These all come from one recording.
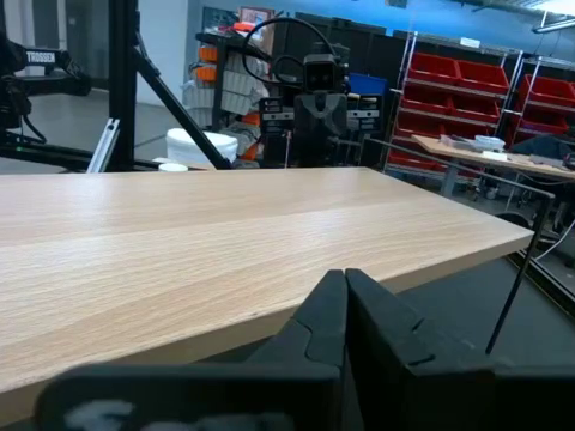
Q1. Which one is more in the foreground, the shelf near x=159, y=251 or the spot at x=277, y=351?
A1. spot at x=277, y=351

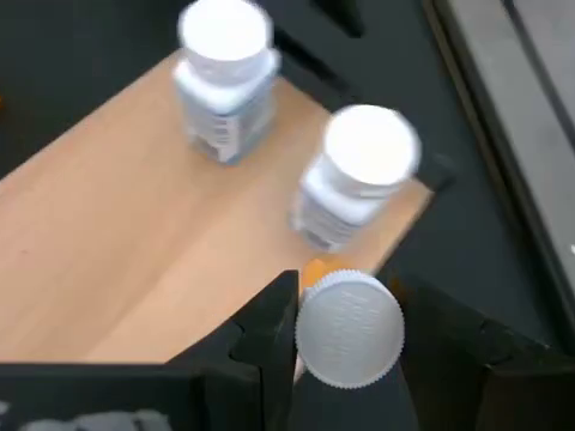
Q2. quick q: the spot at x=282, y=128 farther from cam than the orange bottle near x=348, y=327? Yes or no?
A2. yes

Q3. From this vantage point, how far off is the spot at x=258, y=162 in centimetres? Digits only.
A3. 24.5

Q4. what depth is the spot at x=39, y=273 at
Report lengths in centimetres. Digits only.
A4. 20.8

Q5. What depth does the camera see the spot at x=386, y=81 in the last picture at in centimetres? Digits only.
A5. 47.1

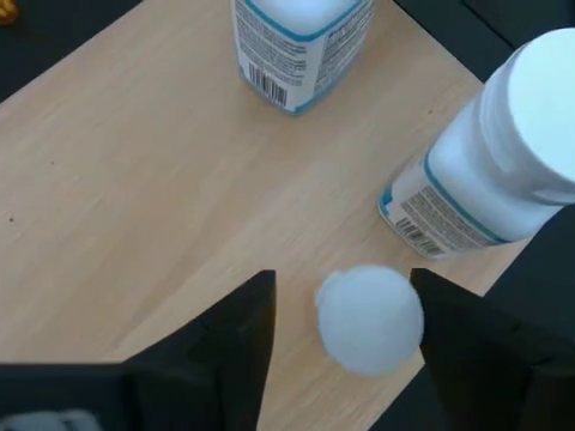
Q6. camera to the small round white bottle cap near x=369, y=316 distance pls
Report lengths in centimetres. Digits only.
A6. 8.8

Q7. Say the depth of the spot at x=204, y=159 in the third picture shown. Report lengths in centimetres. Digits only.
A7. 16.2

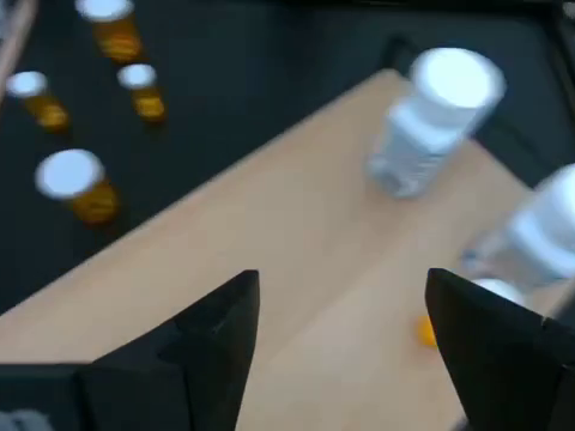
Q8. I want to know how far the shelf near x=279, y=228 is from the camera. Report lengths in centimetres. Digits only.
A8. 23.6

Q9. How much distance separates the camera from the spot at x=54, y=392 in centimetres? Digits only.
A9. 3.6

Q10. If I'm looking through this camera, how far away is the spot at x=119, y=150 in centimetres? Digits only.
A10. 42.3

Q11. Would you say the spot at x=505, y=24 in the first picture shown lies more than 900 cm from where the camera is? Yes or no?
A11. no

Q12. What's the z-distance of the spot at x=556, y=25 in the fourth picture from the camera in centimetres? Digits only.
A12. 53.0

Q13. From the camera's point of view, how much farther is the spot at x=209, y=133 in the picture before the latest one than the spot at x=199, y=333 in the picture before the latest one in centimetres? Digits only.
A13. 9.7

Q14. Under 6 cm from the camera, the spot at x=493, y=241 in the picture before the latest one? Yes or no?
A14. no

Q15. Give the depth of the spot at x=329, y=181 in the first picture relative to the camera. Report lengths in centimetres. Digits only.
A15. 36.6

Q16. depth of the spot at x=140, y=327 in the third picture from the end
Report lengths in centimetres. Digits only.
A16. 20.4

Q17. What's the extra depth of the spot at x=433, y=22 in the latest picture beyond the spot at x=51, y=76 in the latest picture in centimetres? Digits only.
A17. 7.6

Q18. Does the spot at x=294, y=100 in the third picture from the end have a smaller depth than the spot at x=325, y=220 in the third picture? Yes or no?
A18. no

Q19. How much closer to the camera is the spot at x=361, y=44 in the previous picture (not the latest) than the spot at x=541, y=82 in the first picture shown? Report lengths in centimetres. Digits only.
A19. 410.7

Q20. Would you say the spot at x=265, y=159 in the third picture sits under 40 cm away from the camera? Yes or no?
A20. yes

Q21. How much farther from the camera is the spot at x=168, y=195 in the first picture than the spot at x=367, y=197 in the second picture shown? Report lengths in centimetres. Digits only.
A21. 9.9

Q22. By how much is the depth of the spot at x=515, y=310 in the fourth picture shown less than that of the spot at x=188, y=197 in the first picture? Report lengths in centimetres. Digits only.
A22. 19.2

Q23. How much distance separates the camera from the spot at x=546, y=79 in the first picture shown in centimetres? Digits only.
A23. 426.0

